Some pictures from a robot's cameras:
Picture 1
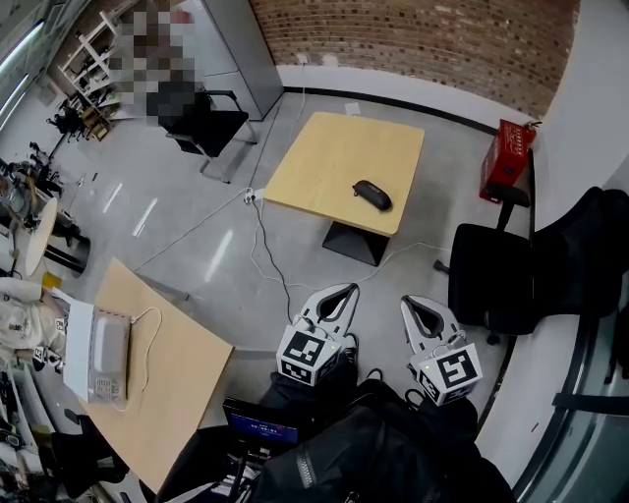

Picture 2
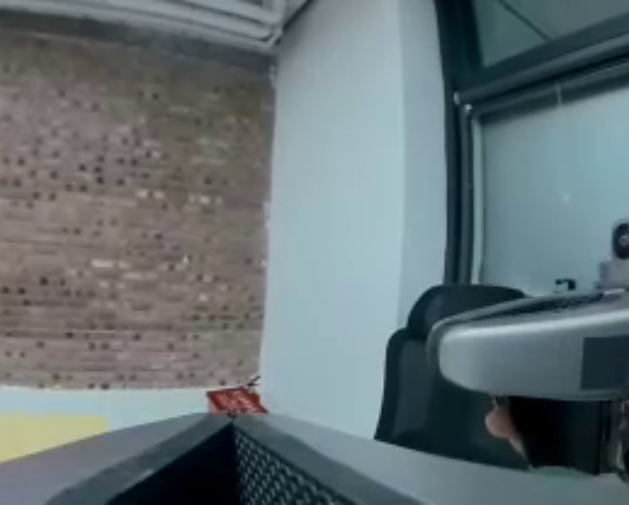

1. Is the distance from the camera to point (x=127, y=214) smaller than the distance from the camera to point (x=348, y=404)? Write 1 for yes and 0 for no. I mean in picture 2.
0
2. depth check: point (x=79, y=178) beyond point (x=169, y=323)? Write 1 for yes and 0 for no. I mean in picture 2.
0
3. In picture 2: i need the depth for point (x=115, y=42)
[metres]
1.72
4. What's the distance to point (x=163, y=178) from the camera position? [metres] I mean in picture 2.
1.92
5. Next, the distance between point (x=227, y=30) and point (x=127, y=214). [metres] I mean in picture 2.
1.22
